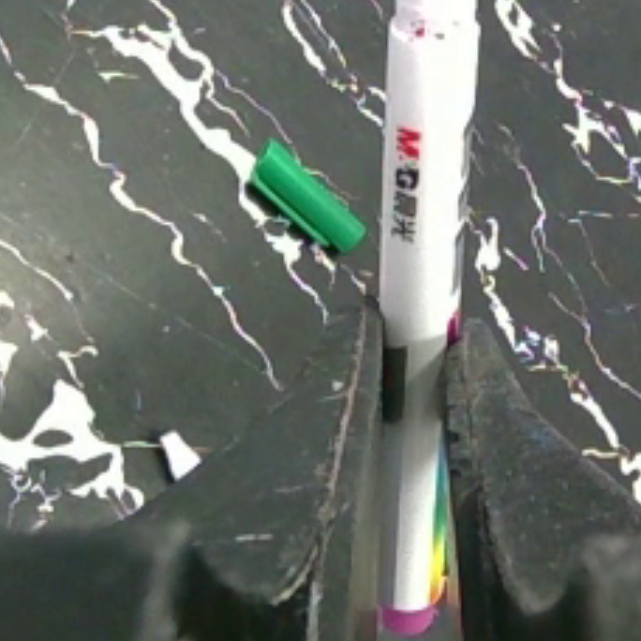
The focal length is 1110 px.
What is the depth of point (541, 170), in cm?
42.2
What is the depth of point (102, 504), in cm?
28.1
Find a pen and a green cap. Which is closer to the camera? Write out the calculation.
Pen: pixel (431, 52), depth ≈ 11.8 cm
Green cap: pixel (293, 192), depth ≈ 34.0 cm
Comparison: 11.8 < 34.0
Closer to the camera: pen
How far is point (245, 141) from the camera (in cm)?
34.7
